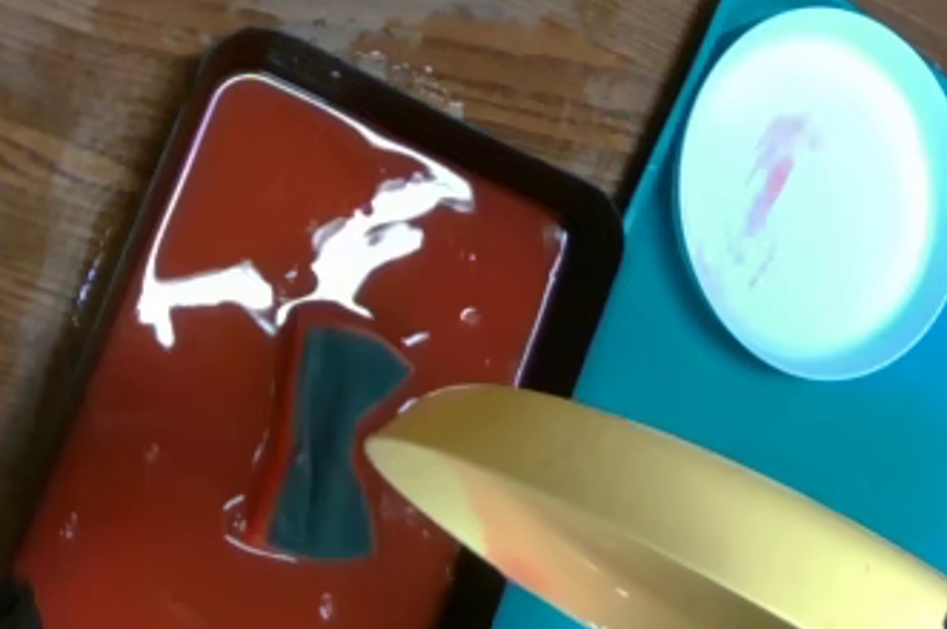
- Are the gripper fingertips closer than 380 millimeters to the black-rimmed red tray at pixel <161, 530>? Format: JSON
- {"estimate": true}
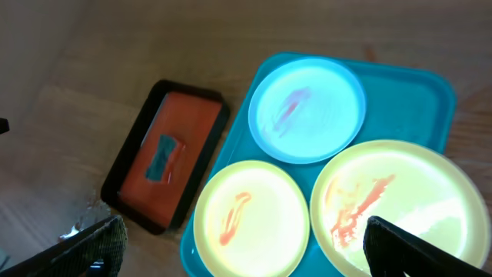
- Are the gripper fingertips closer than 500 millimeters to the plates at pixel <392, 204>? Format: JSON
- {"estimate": true}
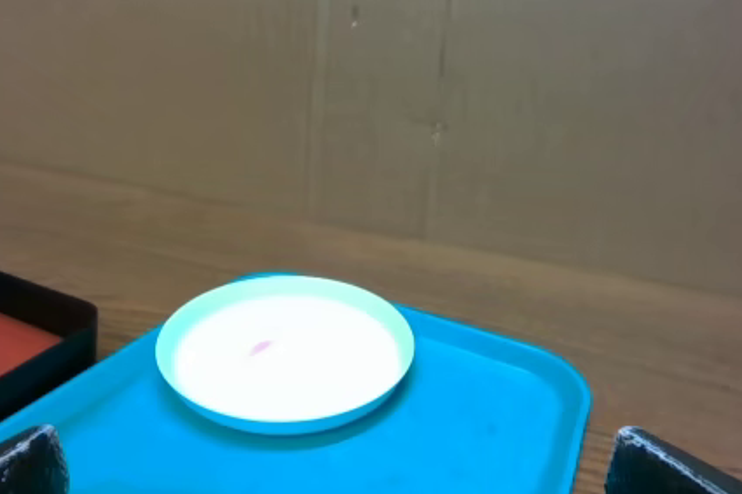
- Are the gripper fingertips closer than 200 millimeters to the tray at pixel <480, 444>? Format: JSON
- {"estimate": false}
